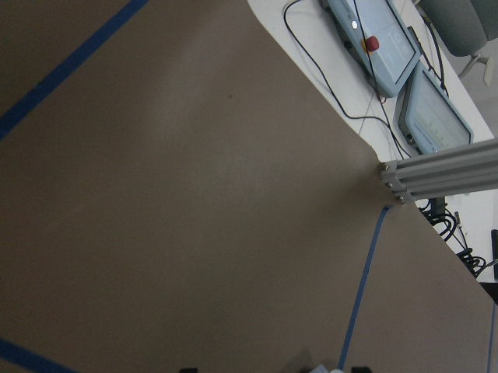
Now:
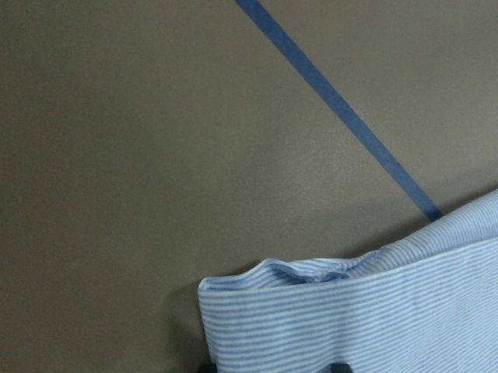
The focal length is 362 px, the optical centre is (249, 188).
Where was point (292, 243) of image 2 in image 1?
out of view
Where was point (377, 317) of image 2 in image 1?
out of view
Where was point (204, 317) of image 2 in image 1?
out of view
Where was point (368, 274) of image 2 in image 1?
out of view
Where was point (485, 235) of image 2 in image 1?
out of view
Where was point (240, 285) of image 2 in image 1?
out of view
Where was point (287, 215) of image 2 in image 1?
out of view
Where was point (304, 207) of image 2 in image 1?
out of view
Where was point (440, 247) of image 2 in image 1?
out of view
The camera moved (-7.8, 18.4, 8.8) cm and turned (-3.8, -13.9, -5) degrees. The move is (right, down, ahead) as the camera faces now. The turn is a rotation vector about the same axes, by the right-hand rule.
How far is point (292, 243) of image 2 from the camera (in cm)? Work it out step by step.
In image 1: out of view, so can't triangulate
Estimated depth ≈ 17.6 cm
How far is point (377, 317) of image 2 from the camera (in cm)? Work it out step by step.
In image 1: out of view, so can't triangulate
Estimated depth ≈ 17.0 cm
